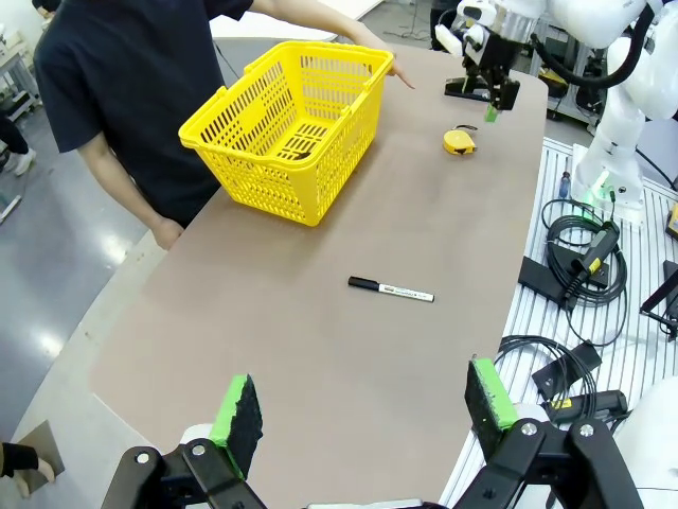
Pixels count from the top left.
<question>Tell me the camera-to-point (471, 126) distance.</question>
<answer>0.791 m.</answer>
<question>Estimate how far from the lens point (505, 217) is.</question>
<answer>0.653 m.</answer>
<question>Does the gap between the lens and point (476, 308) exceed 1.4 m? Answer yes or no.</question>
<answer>No.</answer>
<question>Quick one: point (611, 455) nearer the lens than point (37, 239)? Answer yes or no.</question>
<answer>Yes.</answer>
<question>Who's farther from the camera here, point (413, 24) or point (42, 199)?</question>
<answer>Point (413, 24).</answer>
